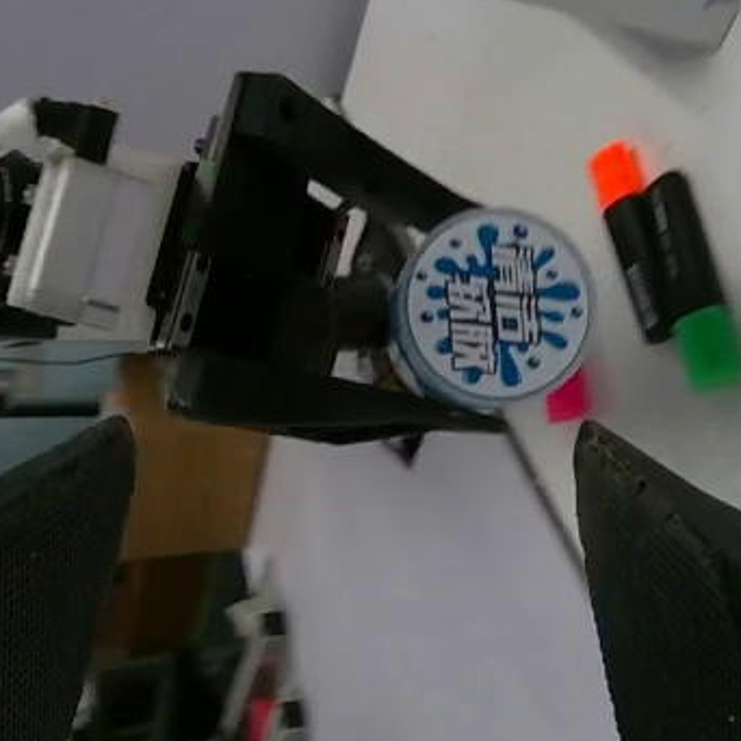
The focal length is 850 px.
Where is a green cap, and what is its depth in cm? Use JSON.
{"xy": [709, 345], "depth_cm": 37.0}
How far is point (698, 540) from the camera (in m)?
0.09
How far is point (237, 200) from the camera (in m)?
0.28
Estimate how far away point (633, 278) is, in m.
0.42
